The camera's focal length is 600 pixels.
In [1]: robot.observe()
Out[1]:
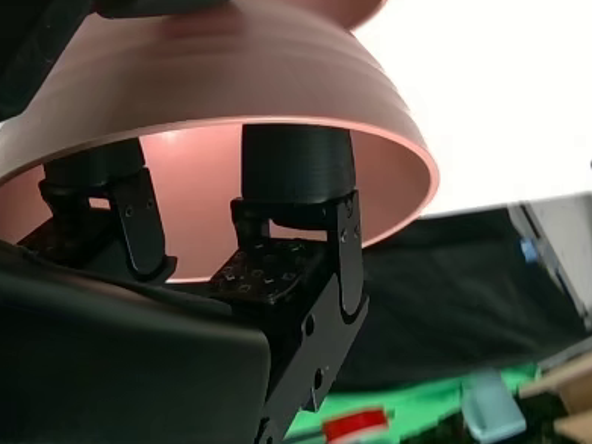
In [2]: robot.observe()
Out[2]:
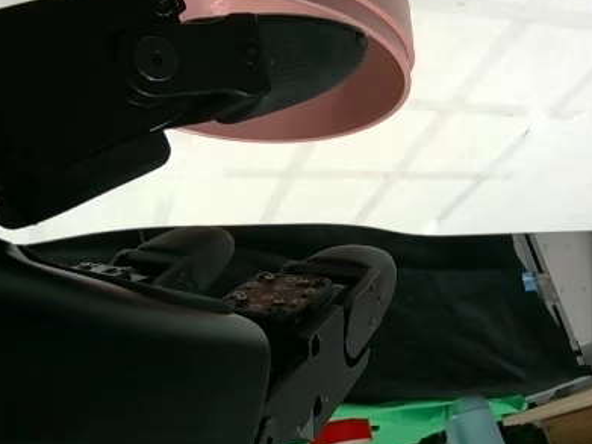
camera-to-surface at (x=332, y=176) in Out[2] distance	477 mm
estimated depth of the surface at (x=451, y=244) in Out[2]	1009 mm
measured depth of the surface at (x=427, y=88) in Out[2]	392 mm
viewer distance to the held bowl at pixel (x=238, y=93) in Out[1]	115 mm
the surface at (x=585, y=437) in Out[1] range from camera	1926 mm
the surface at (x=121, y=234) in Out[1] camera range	138 mm
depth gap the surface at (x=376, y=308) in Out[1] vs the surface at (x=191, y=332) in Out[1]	841 mm
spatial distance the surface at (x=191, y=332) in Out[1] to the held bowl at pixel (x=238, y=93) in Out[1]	54 mm
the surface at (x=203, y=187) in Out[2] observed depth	457 mm
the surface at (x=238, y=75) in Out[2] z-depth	103 mm
